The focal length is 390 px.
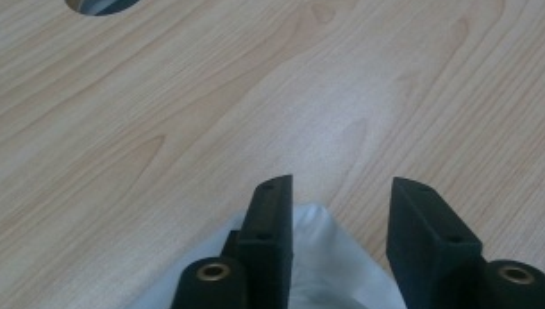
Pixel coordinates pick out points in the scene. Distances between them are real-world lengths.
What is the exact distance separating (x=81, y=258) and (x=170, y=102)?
79 millimetres

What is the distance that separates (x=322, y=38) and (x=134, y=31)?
9.9 centimetres

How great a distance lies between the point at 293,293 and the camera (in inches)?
5.67

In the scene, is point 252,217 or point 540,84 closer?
point 252,217

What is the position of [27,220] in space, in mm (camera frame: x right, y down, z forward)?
(-103, 28, 170)

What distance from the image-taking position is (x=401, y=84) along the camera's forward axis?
7.22 inches

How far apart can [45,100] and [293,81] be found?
0.121m

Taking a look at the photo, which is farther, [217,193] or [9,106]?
[9,106]

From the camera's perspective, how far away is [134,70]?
7.94 inches

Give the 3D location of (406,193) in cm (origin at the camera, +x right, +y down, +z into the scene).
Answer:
(3.2, 0.9, 9.0)

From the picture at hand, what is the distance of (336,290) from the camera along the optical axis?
143mm

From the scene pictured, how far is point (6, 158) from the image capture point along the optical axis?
0.185 meters

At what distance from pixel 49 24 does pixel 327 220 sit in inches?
7.24

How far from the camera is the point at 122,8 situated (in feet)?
0.744

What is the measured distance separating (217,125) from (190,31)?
0.200 ft

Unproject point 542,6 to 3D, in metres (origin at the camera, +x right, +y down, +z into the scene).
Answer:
(0.143, -0.079, 0.198)

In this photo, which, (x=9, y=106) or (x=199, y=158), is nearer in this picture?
(x=199, y=158)

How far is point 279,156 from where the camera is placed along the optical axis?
0.172m

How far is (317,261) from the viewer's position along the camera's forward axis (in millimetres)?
149

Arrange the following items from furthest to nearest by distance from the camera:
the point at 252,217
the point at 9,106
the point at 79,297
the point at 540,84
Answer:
the point at 9,106
the point at 540,84
the point at 79,297
the point at 252,217

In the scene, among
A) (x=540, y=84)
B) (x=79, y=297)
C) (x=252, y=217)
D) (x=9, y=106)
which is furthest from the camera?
(x=9, y=106)

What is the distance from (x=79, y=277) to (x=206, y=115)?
0.282 feet

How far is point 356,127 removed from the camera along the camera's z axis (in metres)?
0.175
